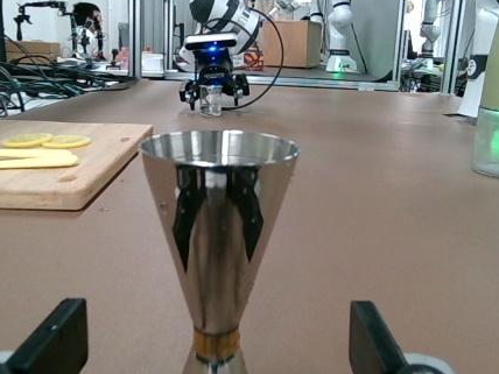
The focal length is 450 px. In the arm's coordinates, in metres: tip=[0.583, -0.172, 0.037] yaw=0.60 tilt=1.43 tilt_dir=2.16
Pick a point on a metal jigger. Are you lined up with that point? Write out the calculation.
Metal jigger: at (217, 182)
Where the gripper would land if it went straight down: (220, 308)
Offset right in the picture ≈ 0.001 m
Offset up in the picture ≈ -0.031 m (measured parallel to the ground, though from here the point appears above the landing spot)
Picture right, in the arm's axes = (cos(yaw), sin(yaw)) = (cos(0.60), sin(0.60)) = (0.825, 0.565)
Picture up, in the arm's axes = (-sin(yaw), cos(yaw)) = (-0.565, 0.825)
Move = offset right * picture right + offset up * picture up = 0.001 * (0.825, 0.565) + (-0.031) * (-0.565, 0.825) = (0.018, -0.025) m
Goal = tip + move = (0.583, -0.172) + (0.018, -0.025) = (0.601, -0.197) m
Distance to move = sqrt(0.018^2 + (-0.025)^2) = 0.031 m
Lined up (within 0.02 m)? 0.031 >= 0.02, so no
